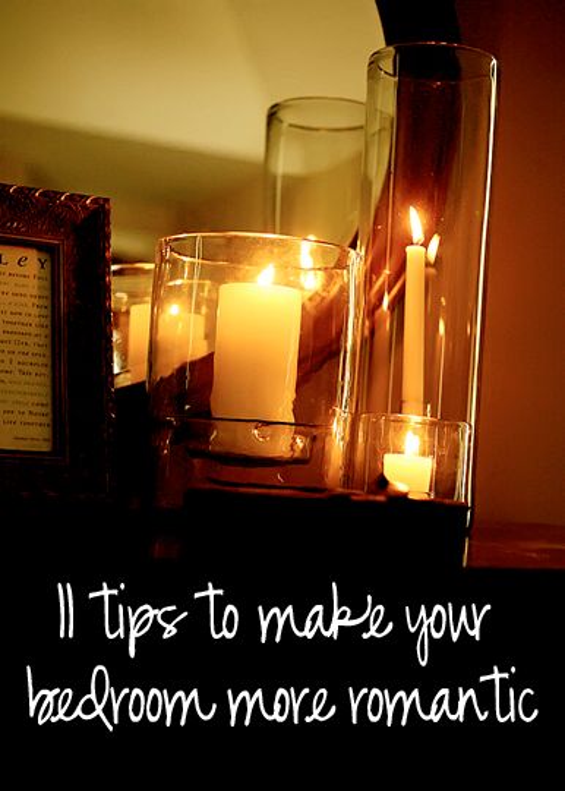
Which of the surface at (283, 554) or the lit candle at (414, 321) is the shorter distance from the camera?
Pretty sure it's the surface at (283, 554).

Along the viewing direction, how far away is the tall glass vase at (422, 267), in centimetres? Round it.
It's about 106 centimetres away.

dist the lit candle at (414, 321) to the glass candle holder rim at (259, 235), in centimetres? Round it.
I'd say 13 centimetres.

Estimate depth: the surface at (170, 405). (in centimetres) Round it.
Estimated at 100 centimetres.

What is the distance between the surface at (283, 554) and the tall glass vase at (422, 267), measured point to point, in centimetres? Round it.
Straight line: 29 centimetres.

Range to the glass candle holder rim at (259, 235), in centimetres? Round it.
Close to 104 centimetres.

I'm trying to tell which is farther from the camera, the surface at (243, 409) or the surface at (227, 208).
The surface at (227, 208) is the more distant one.

